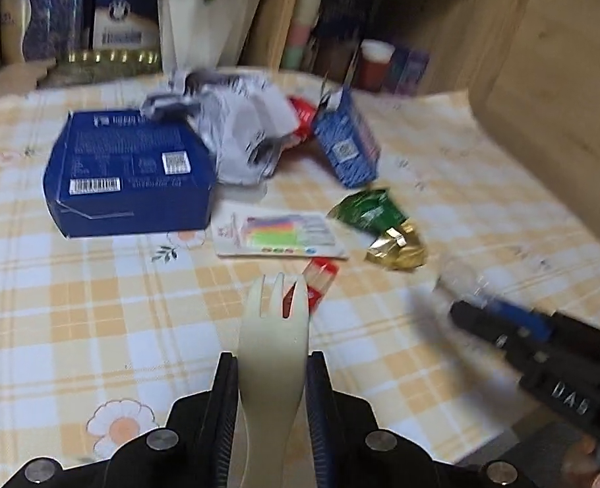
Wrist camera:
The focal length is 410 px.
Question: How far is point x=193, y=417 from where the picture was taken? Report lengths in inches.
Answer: 3.4 inches

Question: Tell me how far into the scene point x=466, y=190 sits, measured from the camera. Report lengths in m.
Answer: 0.521 metres

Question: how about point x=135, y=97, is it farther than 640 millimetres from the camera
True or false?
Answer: false

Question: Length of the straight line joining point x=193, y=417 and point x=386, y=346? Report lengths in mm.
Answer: 216 millimetres

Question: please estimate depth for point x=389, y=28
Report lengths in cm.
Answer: 91.7 centimetres

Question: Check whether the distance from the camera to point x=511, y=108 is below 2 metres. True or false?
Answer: true

